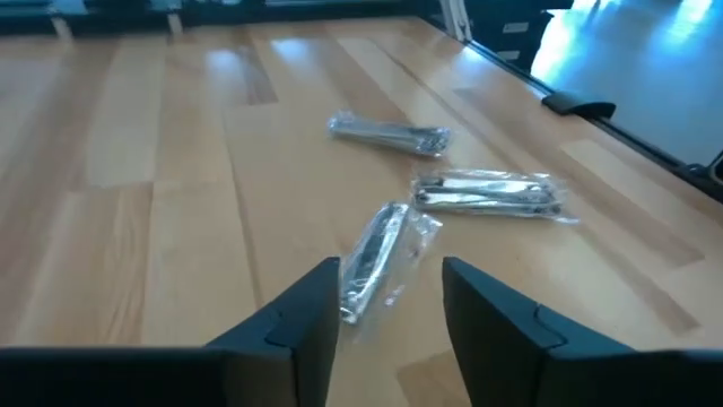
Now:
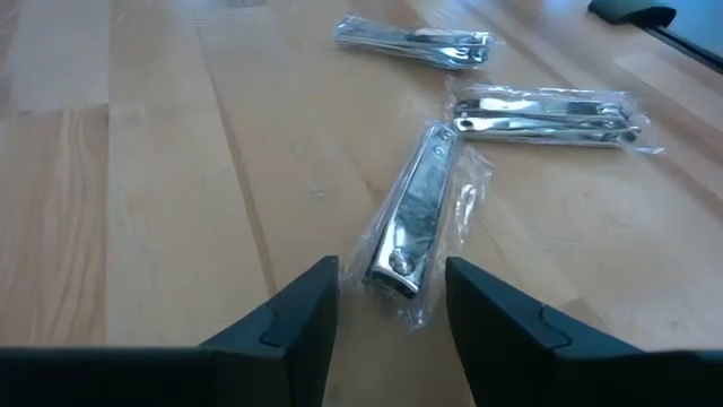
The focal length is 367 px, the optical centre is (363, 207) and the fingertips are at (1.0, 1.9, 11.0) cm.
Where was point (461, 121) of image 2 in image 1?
[420, 196]
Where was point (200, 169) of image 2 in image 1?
[217, 231]
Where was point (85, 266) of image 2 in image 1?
[130, 300]
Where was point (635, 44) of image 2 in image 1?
[578, 132]
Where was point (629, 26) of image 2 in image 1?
[575, 117]
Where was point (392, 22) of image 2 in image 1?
[374, 117]
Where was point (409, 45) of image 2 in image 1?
[386, 136]
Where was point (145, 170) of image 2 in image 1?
[177, 230]
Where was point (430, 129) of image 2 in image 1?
[393, 203]
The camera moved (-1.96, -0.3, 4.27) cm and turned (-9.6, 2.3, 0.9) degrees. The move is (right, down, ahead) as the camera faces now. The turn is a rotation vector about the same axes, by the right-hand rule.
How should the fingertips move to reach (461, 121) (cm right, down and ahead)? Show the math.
In image 1: (420, 196)
Lens distortion: small
Corrected for the turn = (420, 196) rotated by (9.6, -2.3, -0.9) degrees = (405, 133)
Parallax in x = 405 - 461 = -56 px
Pixels from centre = 405 - 363 = 42 px
Depth = (focal length * move right - pixels from centre * move ahead) / parallax = (367 * (-1.96) - 42 * 4.27) / (-56) = (-719.32 - 179.34) / (-56) = -898.66 / (-56) = 16.0 cm
Right of the camera = (x - centre x) * depth / focal length = (461 - 363) * 16.0 / 367 = 4.3 cm
Down from the camera = (y - centre y) * depth / focal length = (121 - 207) * 16.0 / 367 = -3.7 cm
Offset = (right, down, depth) - fingertips = (4.3, -3.7, 16.0) - (1.0, 1.9, 11.0) = (3.3, -5.6, 5.0) cm
Between the fingers? no
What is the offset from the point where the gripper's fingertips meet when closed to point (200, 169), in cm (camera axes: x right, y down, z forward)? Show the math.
In image 1: (217, 231)
Lens distortion: small
Corrected for the turn = (217, 231) rotated by (9.6, -2.3, -0.9) degrees = (199, 172)
Parallax in y = 172 - 169 = 3 px, too small to triangulate
Depth by eye: about 13.7 cm
Right of the camera = (x - centre x) * depth / focal length = (200 - 363) * 13.7 / 367 = -6.1 cm
Down from the camera = (y - centre y) * depth / focal length = (169 - 207) * 13.7 / 367 = -1.4 cm
Offset = (right, down, depth) - fingertips = (-6.1, -1.4, 13.7) - (1.0, 1.9, 11.0) = (-7.1, -3.3, 2.7) cm
Between the fingers? no
